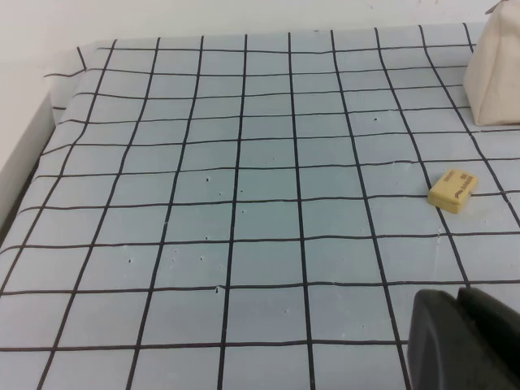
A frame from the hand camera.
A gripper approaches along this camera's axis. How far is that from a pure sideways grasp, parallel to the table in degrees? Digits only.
41
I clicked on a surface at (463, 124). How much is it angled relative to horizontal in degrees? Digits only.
0
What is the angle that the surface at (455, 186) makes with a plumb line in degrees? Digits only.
85
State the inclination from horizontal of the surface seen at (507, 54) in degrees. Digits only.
75
